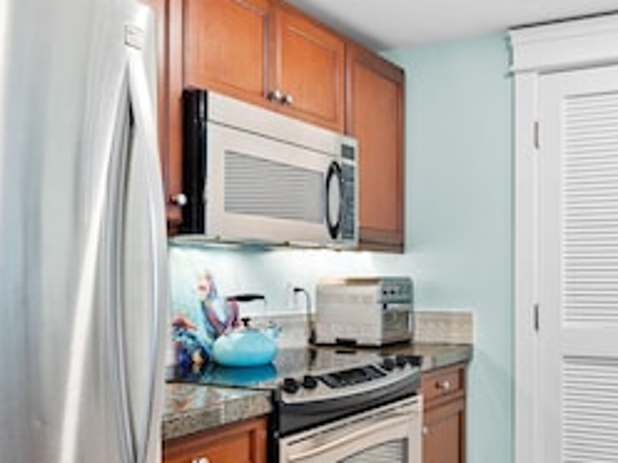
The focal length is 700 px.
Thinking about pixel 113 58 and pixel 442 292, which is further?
pixel 442 292

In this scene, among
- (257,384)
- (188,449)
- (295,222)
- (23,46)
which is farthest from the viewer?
(295,222)

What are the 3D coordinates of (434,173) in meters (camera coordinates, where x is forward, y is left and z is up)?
(3.06, -0.56, 0.26)

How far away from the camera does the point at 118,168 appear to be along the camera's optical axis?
133 cm

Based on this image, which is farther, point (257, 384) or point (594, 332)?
point (594, 332)

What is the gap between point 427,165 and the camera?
3.08m

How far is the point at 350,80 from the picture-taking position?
9.30 ft

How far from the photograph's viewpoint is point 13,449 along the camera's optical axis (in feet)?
3.75

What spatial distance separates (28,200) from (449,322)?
2.09 m

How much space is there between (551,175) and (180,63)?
1422 millimetres

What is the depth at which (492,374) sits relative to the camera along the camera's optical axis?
282cm

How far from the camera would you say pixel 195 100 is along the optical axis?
219cm

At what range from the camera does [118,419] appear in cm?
131

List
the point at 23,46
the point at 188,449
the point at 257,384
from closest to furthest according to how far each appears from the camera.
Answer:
the point at 23,46
the point at 188,449
the point at 257,384

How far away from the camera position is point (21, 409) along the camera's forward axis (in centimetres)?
115

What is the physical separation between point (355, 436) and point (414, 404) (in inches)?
15.3

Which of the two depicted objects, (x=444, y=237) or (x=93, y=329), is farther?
(x=444, y=237)

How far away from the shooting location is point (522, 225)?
2754 mm

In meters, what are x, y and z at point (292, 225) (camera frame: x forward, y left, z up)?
(2.46, 0.03, 0.02)

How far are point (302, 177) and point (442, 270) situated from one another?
2.77 ft

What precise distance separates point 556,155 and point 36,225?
2.07 metres

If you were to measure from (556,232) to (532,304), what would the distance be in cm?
31

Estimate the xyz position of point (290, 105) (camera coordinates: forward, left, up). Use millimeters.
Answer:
(2553, 35, 426)
